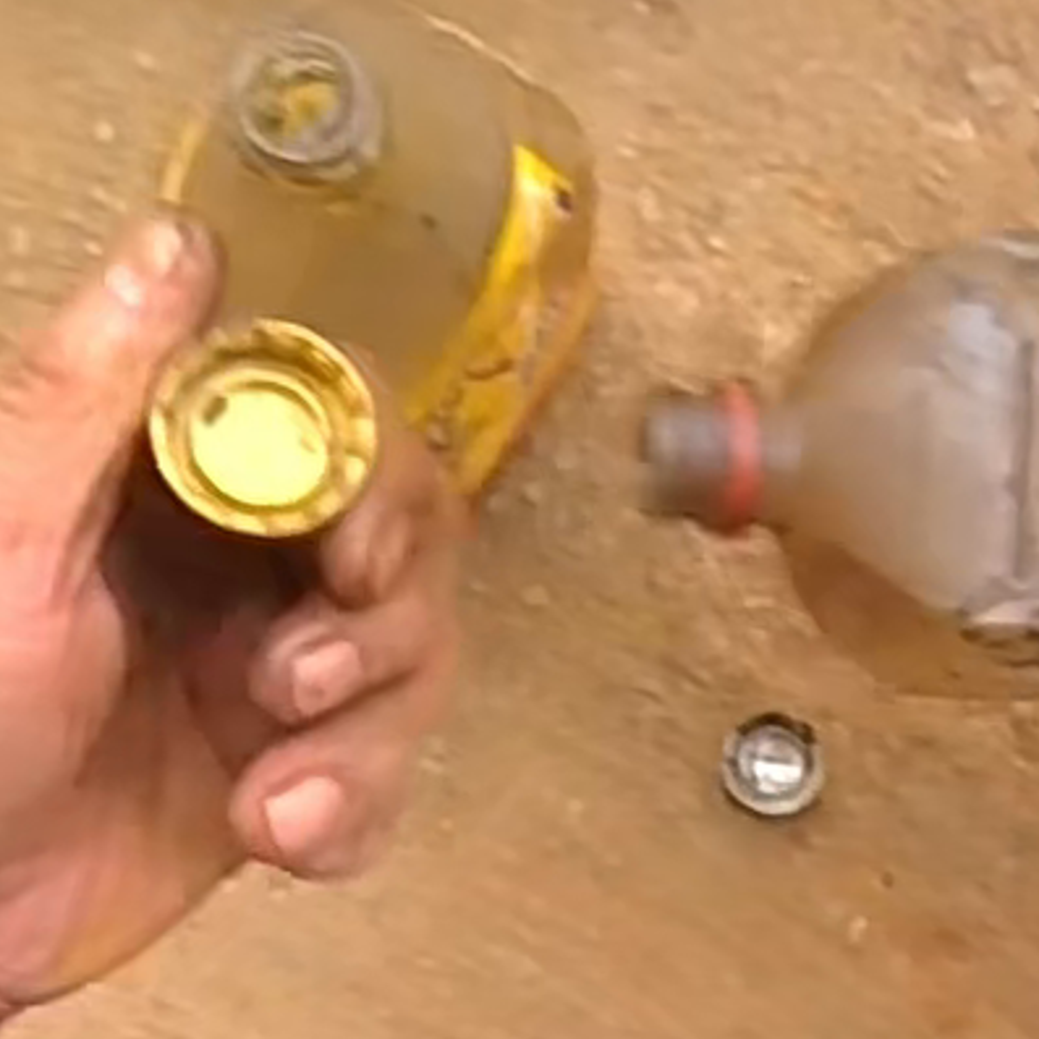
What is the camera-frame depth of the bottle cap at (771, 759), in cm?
52.4
